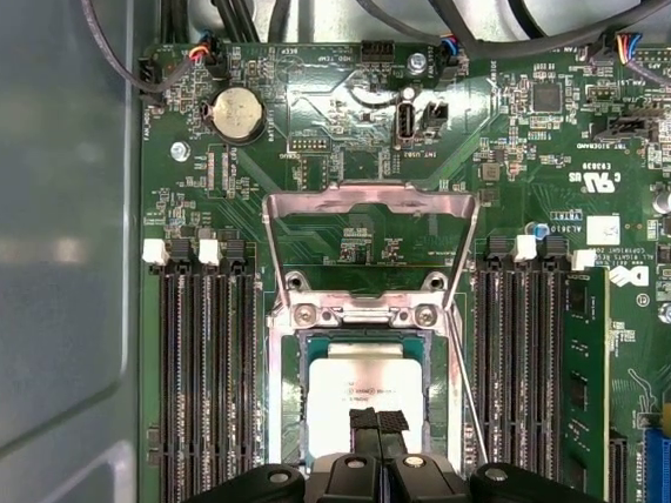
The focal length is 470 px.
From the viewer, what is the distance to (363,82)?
0.185m

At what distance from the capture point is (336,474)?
107mm

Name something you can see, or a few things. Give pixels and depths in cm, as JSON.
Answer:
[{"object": "cpu cover", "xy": [369, 201], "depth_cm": 18.0}, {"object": "lever", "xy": [469, 394], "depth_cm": 17.9}, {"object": "green motherboard", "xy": [525, 185], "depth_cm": 18.2}]

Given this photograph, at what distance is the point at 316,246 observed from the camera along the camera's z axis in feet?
0.608

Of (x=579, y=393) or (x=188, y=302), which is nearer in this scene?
(x=579, y=393)

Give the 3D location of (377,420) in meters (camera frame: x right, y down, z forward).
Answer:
(0.014, 0.054, 0.149)

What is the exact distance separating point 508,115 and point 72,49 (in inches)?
6.15

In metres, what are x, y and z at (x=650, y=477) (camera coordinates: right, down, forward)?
(0.123, 0.088, 0.177)

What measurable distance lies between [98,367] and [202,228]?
62 mm

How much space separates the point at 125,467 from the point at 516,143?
7.91 inches

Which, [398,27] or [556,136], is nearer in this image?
[398,27]

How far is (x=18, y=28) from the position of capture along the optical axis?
12.3 cm

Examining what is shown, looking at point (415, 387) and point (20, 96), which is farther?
point (415, 387)

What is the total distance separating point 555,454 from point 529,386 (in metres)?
0.029

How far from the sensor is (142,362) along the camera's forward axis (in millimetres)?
186

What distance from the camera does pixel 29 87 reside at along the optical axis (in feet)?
0.420

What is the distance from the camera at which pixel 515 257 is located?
0.551ft

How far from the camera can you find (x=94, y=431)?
16.1 cm
